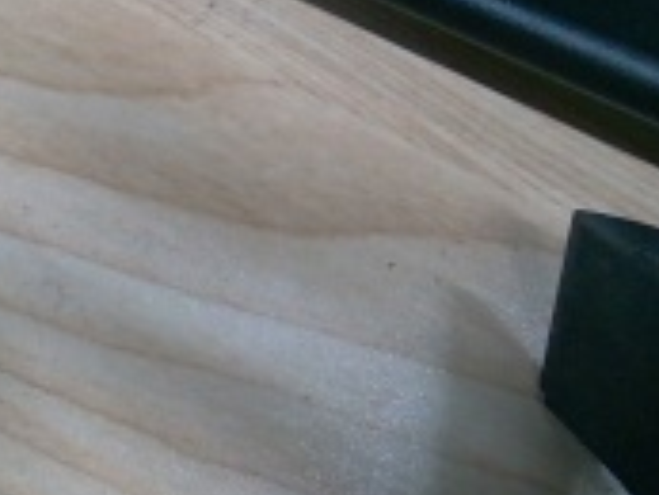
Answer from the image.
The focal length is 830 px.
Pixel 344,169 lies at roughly 13.7 cm from the camera.
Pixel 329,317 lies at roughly 13.1 cm from the camera.
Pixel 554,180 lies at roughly 14.3 cm from the camera.
